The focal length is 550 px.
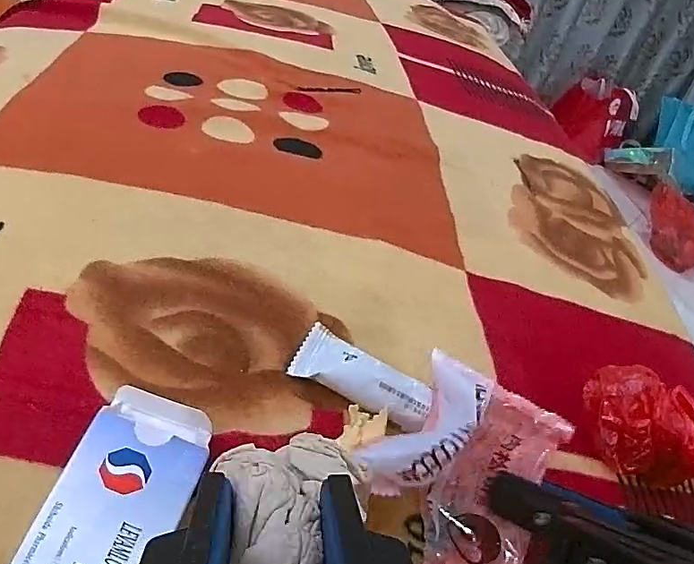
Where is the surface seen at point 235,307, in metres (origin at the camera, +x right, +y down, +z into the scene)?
(-0.054, 0.012, 0.265)

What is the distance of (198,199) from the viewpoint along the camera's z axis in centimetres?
31.8

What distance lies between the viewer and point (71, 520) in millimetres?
150

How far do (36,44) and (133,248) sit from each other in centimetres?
31.7

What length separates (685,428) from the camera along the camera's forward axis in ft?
0.798

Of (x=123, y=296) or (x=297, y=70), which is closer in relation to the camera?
(x=123, y=296)

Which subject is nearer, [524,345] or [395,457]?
[395,457]

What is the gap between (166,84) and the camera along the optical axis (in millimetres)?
416

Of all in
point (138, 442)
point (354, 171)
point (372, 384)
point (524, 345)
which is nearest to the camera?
point (138, 442)

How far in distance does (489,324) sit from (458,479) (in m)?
0.136

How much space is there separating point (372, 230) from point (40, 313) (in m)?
0.202

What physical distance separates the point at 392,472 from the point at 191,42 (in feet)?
1.524

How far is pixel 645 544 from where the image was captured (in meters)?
0.138

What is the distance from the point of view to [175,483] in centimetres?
17.2

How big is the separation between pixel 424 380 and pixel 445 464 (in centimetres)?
7.5

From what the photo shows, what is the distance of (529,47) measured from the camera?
203.1 cm

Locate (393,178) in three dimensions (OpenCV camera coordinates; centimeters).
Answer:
(3.5, -7.6, 40.2)

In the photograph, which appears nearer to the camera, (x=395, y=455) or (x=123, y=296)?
(x=395, y=455)

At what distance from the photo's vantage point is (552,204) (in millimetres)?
467

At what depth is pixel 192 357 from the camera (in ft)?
0.776

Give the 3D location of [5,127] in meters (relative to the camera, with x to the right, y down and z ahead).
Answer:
(-0.230, -0.117, 0.321)

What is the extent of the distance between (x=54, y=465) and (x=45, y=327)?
0.231ft

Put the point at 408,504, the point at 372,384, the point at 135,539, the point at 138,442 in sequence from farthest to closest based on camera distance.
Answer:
the point at 372,384, the point at 408,504, the point at 138,442, the point at 135,539
